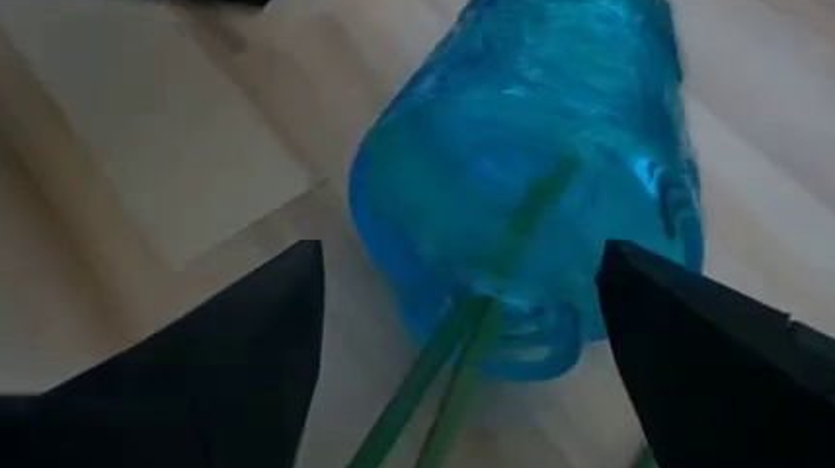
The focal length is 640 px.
Q1. Given the gripper's current pointing direction, how far ahead of the fingertips is the tipped blue vase near <531, 145>? Tell me briefly.
A1. Roughly 0.011 m.

Q2. need to line up on the tipped blue vase near <531, 145>, how much each way
Tell me briefly.
A2. 0.011 m right and 0.018 m up.

